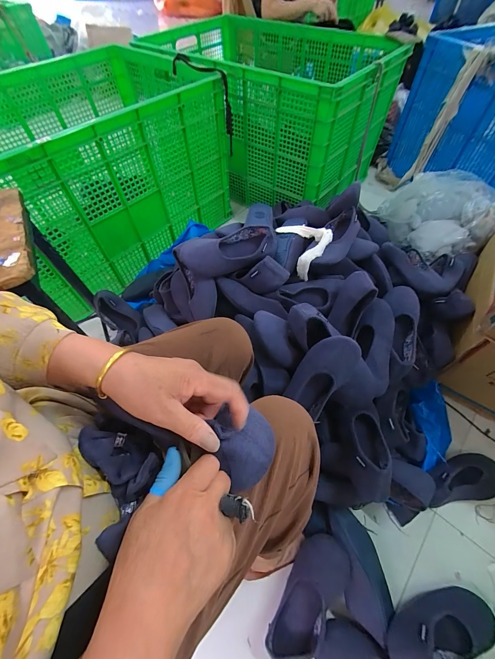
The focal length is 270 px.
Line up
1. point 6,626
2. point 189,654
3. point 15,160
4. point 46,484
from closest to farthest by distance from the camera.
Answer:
point 6,626, point 46,484, point 189,654, point 15,160

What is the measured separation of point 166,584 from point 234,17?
2.26 m

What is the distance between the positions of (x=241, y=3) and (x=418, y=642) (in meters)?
2.84

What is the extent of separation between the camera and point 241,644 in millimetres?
563

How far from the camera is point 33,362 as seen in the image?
247 mm

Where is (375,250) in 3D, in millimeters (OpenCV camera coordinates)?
(376, -232, 784)

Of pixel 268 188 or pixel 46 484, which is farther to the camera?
pixel 268 188

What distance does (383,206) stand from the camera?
49.49 inches

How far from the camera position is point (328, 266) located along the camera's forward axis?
76.5 cm

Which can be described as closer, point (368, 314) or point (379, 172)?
point (368, 314)

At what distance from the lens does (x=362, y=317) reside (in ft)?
2.23

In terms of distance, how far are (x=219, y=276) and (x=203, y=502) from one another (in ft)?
1.74

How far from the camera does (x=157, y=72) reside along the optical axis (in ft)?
3.82

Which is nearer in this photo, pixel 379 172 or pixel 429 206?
pixel 429 206

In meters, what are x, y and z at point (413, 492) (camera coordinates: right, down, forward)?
(0.365, 0.358, 0.588)

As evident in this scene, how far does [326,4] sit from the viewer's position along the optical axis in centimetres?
130.0

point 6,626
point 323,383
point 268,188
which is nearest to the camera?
point 6,626

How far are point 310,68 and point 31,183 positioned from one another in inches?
62.90

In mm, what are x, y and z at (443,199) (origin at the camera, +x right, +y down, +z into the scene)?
(799, -532, 1090)

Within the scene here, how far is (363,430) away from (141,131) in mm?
1057

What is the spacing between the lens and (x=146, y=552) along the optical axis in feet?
0.65

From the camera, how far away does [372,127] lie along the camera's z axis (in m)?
1.23

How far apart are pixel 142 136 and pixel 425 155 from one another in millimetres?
1327
